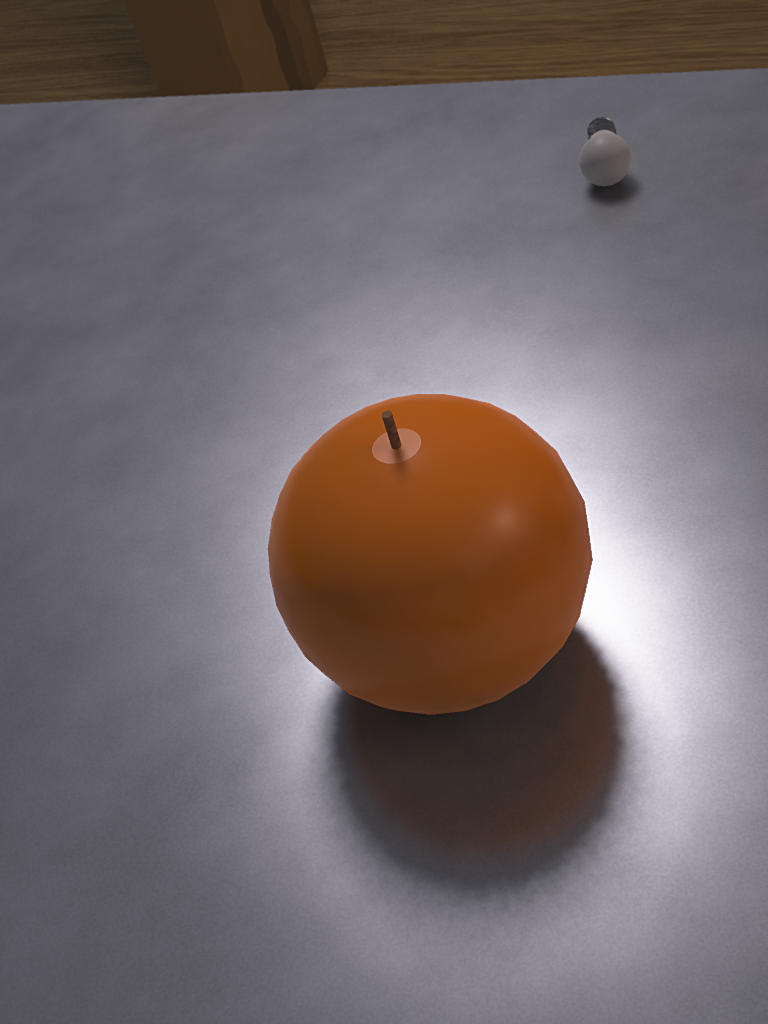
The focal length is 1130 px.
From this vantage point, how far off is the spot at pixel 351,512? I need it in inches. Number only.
10.4
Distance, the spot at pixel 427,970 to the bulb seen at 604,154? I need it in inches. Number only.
12.8
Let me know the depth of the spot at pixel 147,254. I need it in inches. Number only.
20.4
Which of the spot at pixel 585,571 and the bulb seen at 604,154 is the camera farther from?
bulb seen at 604,154
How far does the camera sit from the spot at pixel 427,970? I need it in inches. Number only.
10.3
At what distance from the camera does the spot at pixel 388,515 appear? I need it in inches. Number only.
10.2
